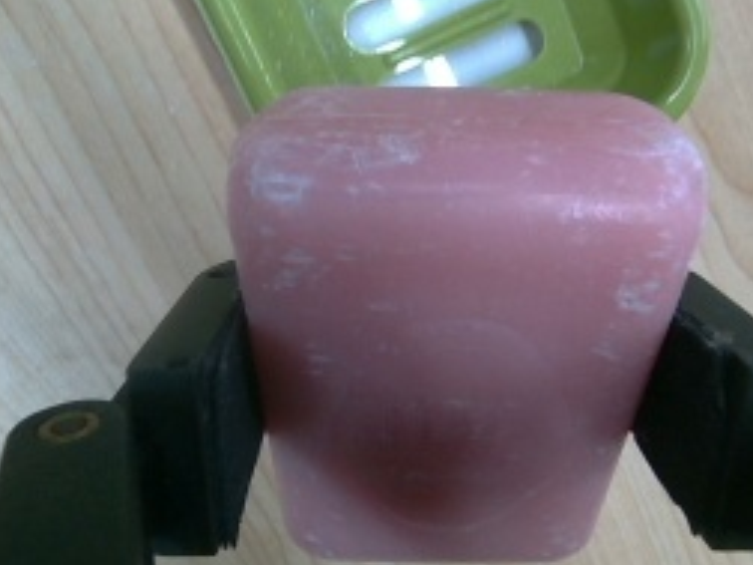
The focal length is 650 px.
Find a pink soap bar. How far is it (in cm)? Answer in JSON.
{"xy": [464, 222], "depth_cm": 6.0}
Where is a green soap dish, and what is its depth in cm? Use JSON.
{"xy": [497, 7], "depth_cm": 15.0}
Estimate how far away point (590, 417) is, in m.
0.07
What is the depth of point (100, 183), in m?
0.16
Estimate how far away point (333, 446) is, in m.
0.08
